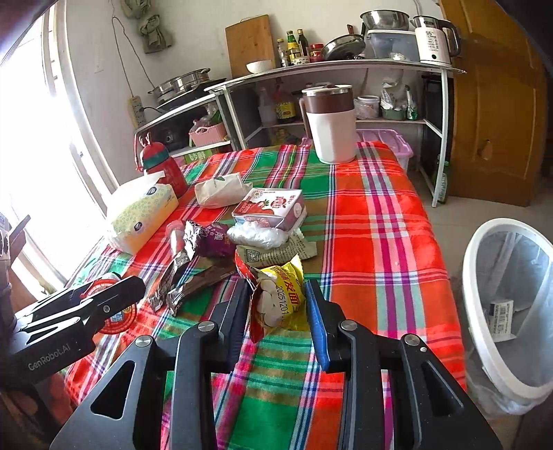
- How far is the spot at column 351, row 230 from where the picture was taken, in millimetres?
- 222 millimeters.
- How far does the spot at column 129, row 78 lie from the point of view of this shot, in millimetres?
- 865 millimeters.
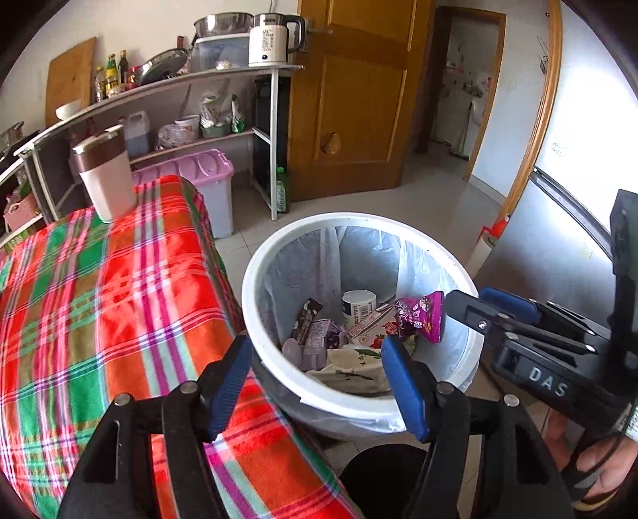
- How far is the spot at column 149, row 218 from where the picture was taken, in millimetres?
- 280 millimeters.
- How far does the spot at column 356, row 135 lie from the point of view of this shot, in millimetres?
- 1145 millimeters.
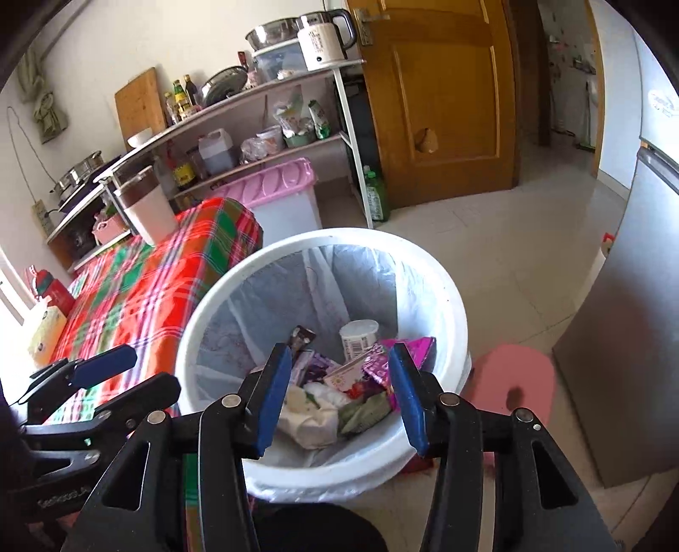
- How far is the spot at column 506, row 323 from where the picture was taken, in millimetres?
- 684 millimeters.
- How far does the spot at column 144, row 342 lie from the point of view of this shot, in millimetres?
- 227 millimeters.
